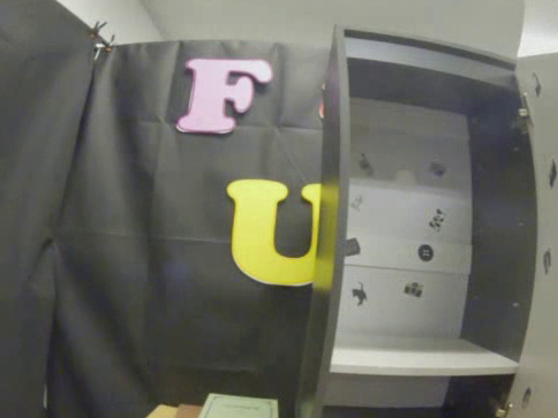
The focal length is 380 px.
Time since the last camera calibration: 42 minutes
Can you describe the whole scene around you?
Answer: I see an open cabinet with dark sides and a pale shelf, and small dark pictures decorate its light back panel. Beside it, black sheeting covers the wall, with large colourful letters on it. The tops of a few book-like objects show along the bottom edge.
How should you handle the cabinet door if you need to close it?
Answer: Swing it slowly and gently on its hinges.
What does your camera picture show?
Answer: It shows an open cabinet in front of a black-covered wall with big decorative letters, including a pink F and a yellow U.
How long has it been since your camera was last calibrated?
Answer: 42 minutes
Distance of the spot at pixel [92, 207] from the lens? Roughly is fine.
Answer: 1.03 m
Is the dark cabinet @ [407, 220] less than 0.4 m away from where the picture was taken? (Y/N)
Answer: N
